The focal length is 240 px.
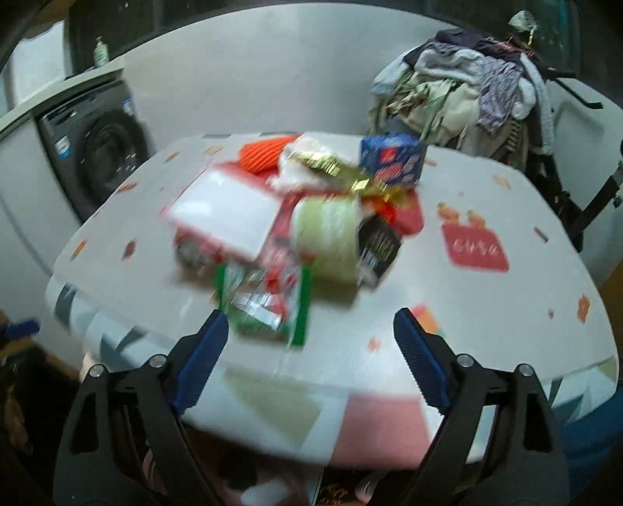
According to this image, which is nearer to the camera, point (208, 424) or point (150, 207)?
point (208, 424)

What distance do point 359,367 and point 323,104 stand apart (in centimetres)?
118.2

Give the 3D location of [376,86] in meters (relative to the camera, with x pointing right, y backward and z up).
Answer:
(0.282, -0.847, 0.714)

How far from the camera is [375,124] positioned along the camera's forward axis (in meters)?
0.988

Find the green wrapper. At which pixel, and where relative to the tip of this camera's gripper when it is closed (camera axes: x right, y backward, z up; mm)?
[268, 300], offset (-37, -67, -6)

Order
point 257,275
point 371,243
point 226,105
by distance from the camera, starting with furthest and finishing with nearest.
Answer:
point 226,105, point 371,243, point 257,275

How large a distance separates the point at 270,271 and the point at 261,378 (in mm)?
93

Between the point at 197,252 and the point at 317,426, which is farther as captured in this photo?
the point at 197,252

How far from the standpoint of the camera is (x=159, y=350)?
0.184 metres

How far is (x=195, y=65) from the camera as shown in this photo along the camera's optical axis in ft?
2.655

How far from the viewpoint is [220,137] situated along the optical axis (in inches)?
22.12

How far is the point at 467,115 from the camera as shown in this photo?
0.535 meters

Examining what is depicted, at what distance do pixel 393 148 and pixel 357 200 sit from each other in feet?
0.481

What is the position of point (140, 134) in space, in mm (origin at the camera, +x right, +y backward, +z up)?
(-902, -915, 610)

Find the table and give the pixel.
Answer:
(506, 331)

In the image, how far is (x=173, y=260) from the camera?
10.38 inches

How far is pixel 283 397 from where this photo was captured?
161 mm

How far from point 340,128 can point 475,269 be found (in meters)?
1.104

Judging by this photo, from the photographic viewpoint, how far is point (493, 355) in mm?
161
